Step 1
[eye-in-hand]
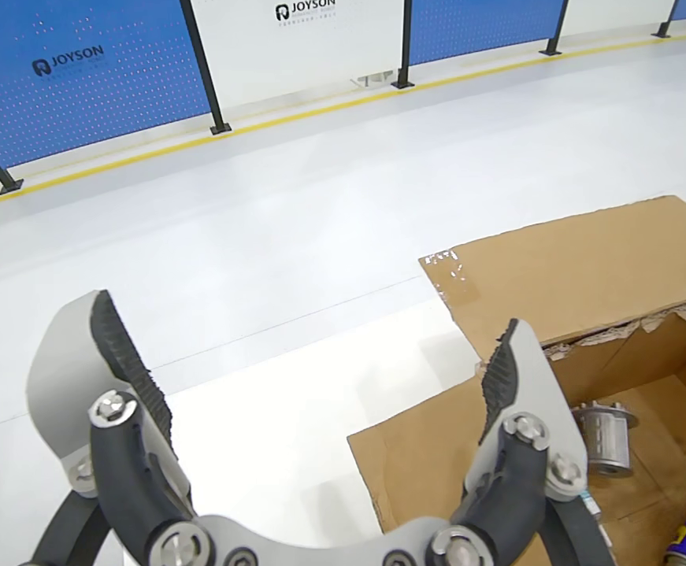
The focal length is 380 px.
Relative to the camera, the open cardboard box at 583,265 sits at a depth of 0.4 meters.
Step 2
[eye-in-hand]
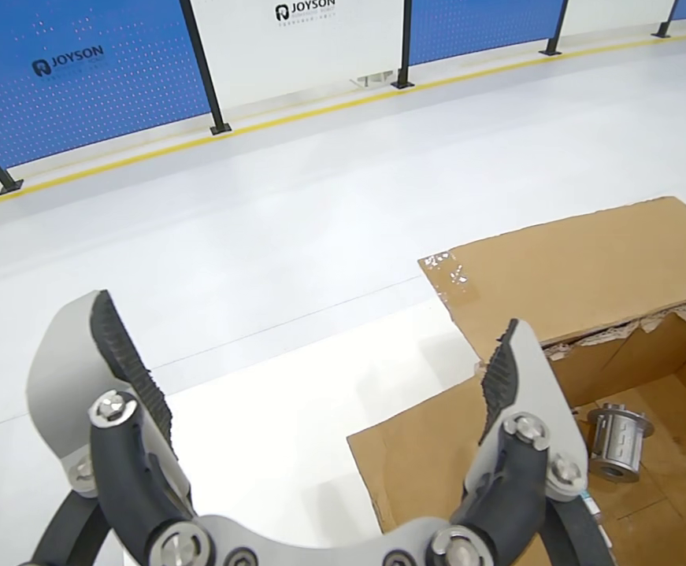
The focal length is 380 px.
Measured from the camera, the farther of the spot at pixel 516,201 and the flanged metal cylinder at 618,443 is the spot at pixel 516,201.
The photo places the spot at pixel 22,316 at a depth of 1.5 meters.
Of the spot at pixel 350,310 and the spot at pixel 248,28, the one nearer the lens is the spot at pixel 350,310.
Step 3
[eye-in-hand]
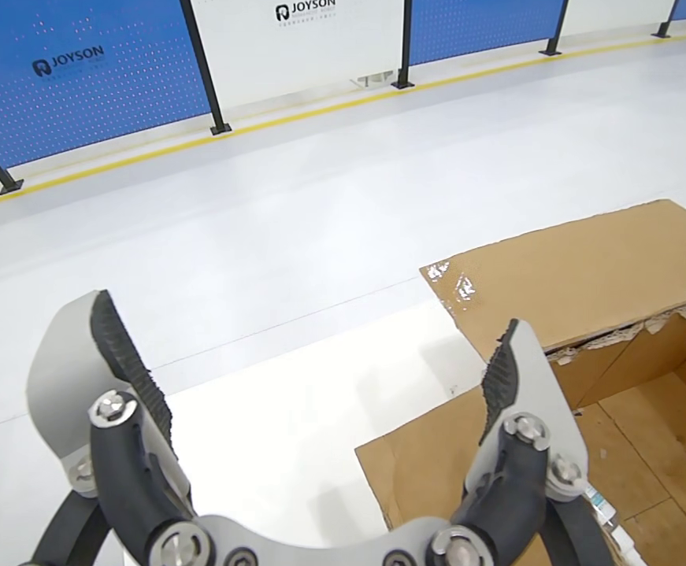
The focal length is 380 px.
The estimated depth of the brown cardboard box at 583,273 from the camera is 0.3 meters.
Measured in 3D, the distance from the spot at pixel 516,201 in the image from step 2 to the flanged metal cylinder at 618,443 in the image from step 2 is 1.7 meters.
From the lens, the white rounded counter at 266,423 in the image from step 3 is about 0.4 meters away.
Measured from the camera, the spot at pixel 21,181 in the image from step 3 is 2.4 meters away.
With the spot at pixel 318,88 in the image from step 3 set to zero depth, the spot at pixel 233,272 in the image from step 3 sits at -1.2 meters.
